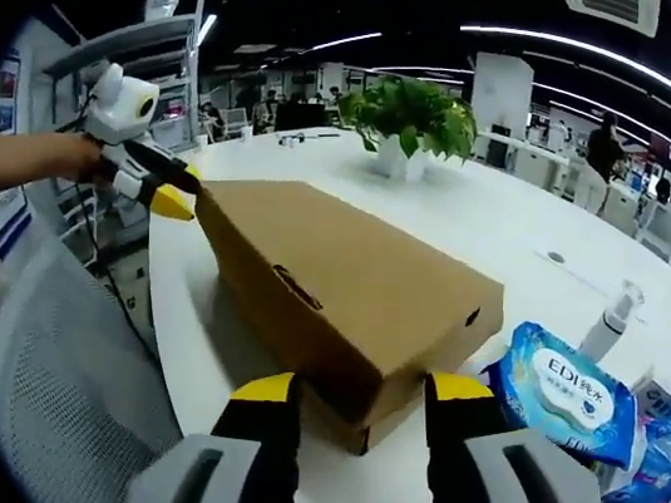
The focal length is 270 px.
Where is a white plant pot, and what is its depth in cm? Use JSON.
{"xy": [391, 164], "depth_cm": 68.0}
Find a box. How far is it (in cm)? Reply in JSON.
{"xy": [361, 307], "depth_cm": 11.1}
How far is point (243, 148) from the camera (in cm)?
108.4
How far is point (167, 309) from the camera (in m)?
0.260
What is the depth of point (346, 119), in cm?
64.4
